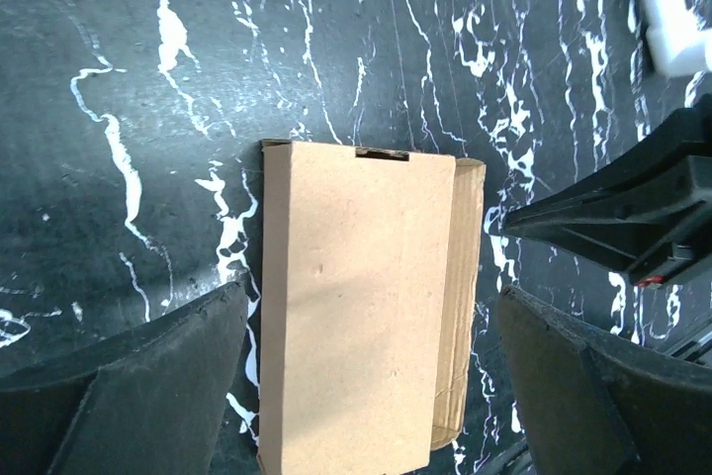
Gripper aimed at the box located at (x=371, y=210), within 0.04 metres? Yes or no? yes
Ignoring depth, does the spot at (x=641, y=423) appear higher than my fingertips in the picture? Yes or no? no
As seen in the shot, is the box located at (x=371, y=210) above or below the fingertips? above
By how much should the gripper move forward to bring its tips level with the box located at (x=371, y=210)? 0.062 metres
